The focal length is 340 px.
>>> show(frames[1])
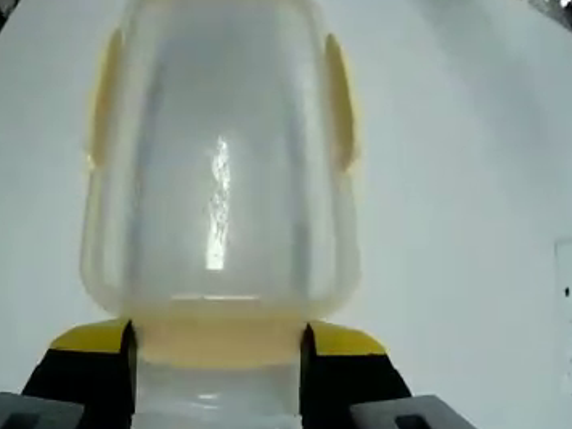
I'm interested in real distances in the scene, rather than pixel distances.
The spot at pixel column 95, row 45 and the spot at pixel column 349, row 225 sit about 25.0 cm from each other.
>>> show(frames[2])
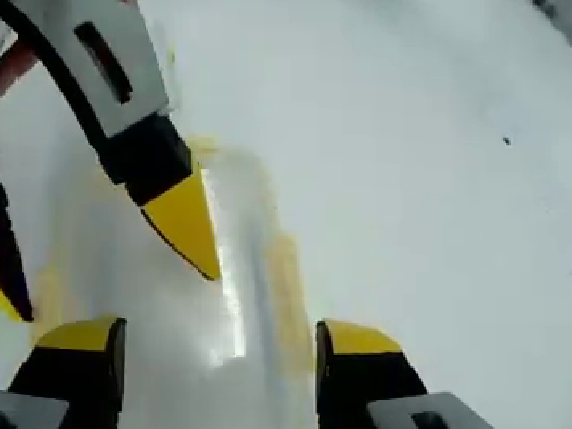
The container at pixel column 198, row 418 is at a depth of 17.3 cm.
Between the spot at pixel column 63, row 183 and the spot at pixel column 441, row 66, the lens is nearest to the spot at pixel column 63, row 183.
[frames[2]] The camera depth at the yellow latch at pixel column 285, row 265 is 22.6 cm.
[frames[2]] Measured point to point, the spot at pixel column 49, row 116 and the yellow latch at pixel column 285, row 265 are 25.2 cm apart.
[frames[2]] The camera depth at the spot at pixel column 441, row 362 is 20.9 cm.
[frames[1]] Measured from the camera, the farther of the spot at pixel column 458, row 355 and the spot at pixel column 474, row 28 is the spot at pixel column 474, row 28.
